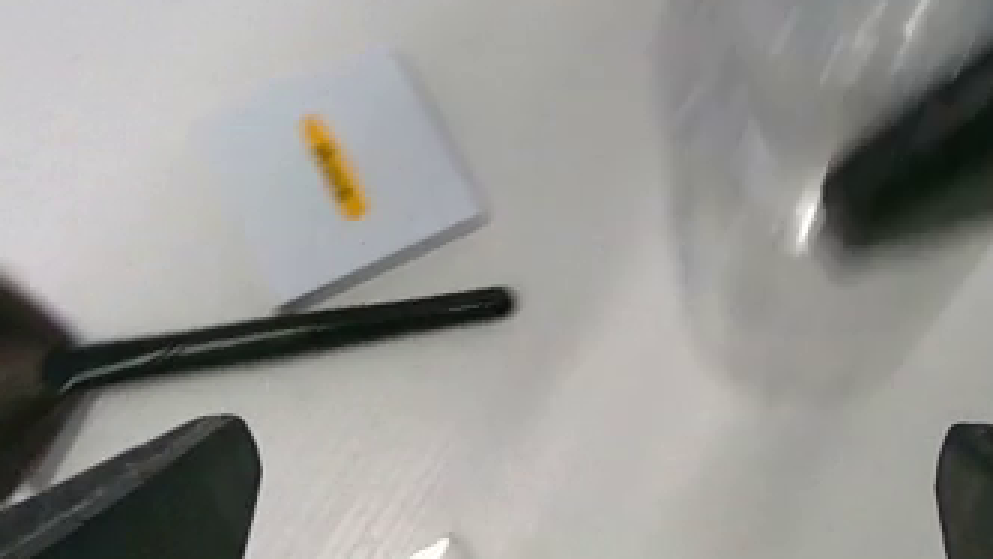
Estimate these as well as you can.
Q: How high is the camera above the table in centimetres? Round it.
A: 38 cm
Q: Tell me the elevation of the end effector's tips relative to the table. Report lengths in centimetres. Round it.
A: 23 cm
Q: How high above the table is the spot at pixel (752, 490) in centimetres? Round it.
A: 0 cm
